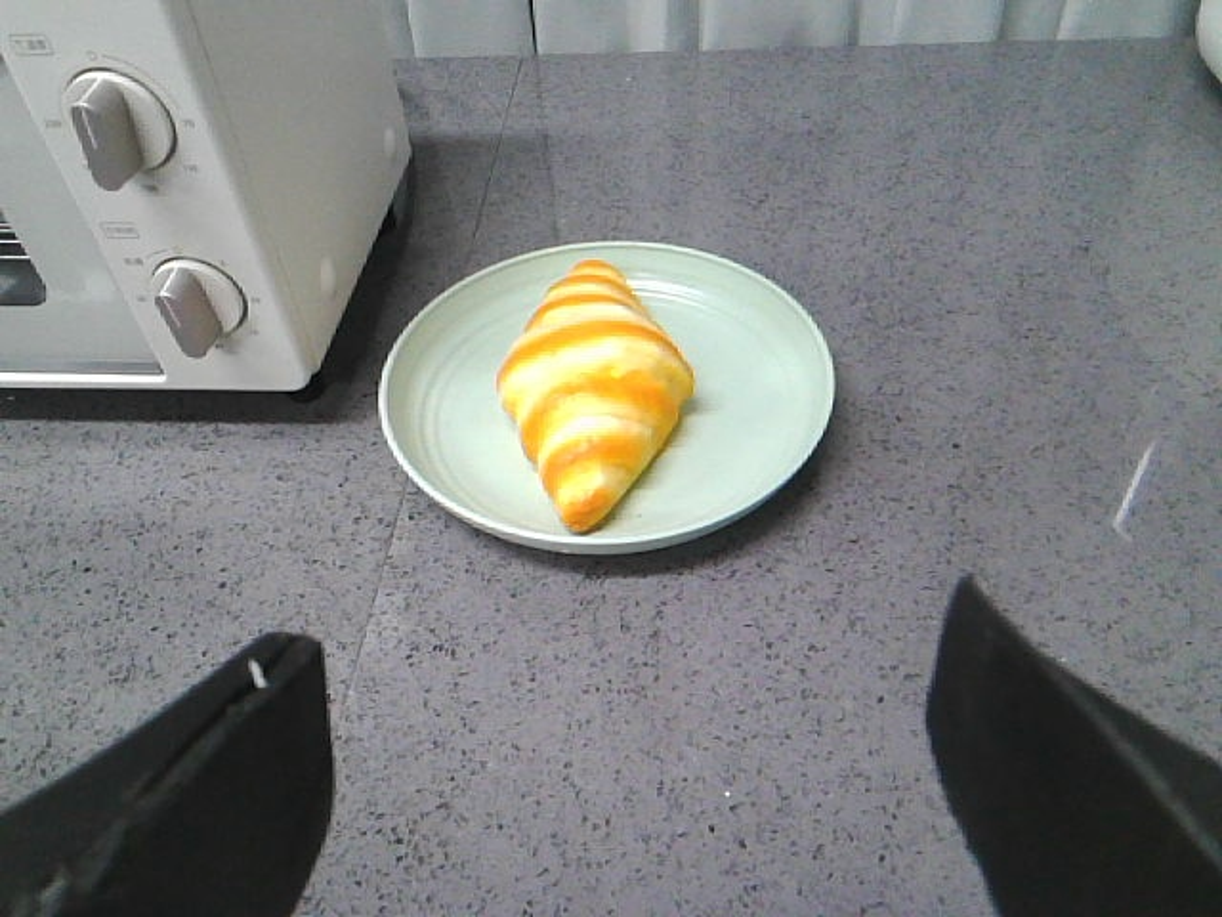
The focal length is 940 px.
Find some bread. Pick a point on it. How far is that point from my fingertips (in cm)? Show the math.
Where the fingertips would meet: pixel (628, 694), depth ≈ 11.7 cm
Bread: pixel (596, 383), depth ≈ 37.9 cm
Ahead = object depth - fingertip depth = 37.9 - 11.7 = 26.2 cm
Right of the fingertips ≈ -0.6 cm
Down from the fingertips ≈ -5.3 cm
Total distance = sqrt(ahead^2 + right^2 + down^2) = sqrt(26.2^2 + (-0.6)^2 + (-5.3)^2) = 26.7 cm
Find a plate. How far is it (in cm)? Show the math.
Location: (757, 415)
Opposite edges: (379, 397), (833, 397)
Size in pixels = 833 - 379 = 454 px
Physical size ≈ 19.2 cm
Distance from the camera = focal length * physical size / size in pixels = 940 * 19.2 / 454 = 39.8 cm
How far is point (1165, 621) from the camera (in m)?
0.338
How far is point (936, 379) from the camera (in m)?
0.437
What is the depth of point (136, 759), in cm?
8.4
